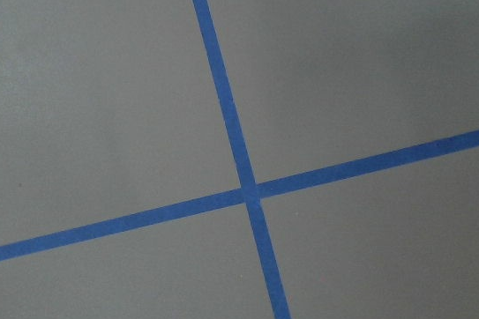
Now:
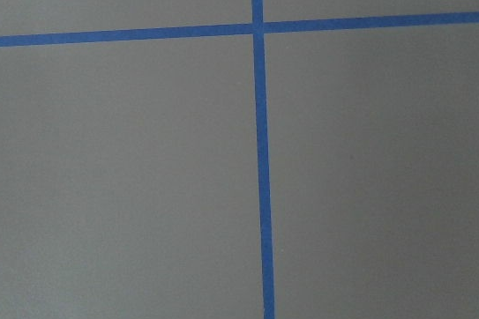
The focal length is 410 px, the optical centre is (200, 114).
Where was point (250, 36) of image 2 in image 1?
[243, 206]
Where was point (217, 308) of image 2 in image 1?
out of view
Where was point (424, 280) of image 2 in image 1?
out of view
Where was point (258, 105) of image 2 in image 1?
[275, 301]
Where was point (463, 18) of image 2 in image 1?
out of view
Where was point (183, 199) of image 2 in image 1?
out of view
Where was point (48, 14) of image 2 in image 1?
out of view
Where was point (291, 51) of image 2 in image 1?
[304, 215]
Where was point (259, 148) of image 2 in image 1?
out of view
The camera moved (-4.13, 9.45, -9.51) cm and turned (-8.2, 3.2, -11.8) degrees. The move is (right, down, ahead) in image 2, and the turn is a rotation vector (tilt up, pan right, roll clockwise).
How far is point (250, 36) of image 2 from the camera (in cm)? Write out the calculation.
Same point in image 1: (243, 206)
Lens distortion: small
With the camera's turn undone = (243, 206) rotated by (8.2, -3.2, 11.8) degrees = (206, 150)
Disparity in y = 150 - 36 = 114 px
Pixels from centre = 150 - 114 = 36 px
Depth = (focal length * move down - pixels from centre * move ahead) / disparity = (410 * 9.45 - 36 * (-9.51)) / 114 = (3874.5 - (-342.36)) / 114 = 4216.86 / 114 = 37.0 cm
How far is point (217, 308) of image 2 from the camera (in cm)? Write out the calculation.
Same point in image 1: out of view, so can't triangulate
Depth by eye ≈ 37.3 cm
